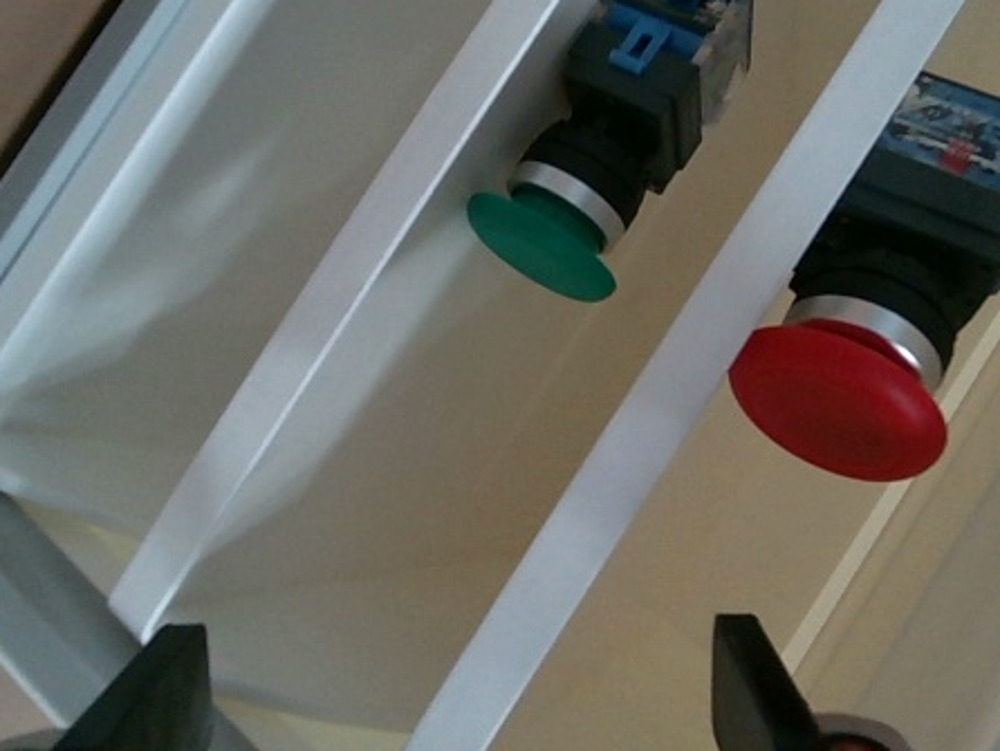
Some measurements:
<question>Holding the red-capped button at pixel [853, 379] still, which way must the gripper be shifted, right or left as the camera sees it, to end up at the red-capped button at pixel [853, 379]?</question>
<answer>right</answer>
<question>Turn the image a quarter turn anticlockwise: which of the white drawer lip or the green-capped button at pixel [568, 225] is then nearer the right-hand edge?</question>
<answer>the white drawer lip</answer>
<question>In the horizontal range covered by the red-capped button at pixel [853, 379] and the white drawer lip, is the red-capped button at pixel [853, 379] at the left or right end?</question>
<answer>right</answer>
<question>Suppose the photo is turned upside down. Does the green-capped button at pixel [568, 225] end up nearer the bottom than the white drawer lip?</question>
<answer>yes</answer>
